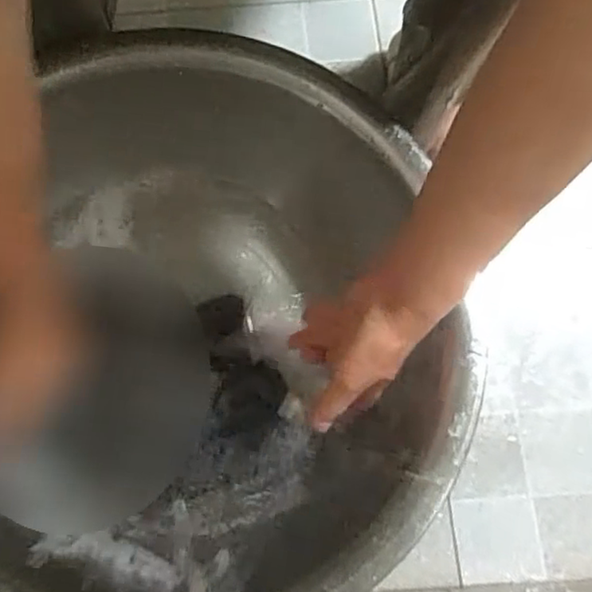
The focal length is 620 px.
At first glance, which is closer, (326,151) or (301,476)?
(301,476)

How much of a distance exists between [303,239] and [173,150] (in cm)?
15.5

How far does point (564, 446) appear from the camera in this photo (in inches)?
24.07

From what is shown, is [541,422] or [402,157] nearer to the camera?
[402,157]

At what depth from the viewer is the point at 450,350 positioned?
0.476 m

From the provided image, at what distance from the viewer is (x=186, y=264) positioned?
59.6cm

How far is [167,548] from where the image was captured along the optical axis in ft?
1.646

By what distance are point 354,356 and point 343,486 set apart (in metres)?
0.141

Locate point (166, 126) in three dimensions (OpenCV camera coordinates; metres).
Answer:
(-0.128, -0.168, 0.594)

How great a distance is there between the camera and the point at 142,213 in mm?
589

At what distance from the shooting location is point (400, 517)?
439 millimetres

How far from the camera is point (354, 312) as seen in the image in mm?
584

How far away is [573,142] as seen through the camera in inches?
12.93

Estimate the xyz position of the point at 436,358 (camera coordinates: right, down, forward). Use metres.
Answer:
(0.103, 0.047, 0.491)

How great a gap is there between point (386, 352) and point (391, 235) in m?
0.192

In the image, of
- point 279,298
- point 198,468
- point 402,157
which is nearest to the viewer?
point 402,157

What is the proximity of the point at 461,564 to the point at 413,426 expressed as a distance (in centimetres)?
17.8

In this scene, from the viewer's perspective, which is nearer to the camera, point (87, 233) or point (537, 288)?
point (87, 233)

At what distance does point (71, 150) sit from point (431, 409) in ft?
1.285

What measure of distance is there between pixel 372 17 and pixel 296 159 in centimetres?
19.8

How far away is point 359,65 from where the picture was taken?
2.204ft

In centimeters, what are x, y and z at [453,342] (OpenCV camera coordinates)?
(11.1, 3.3, 47.3)

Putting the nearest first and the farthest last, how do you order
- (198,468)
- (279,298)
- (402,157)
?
(402,157) → (198,468) → (279,298)
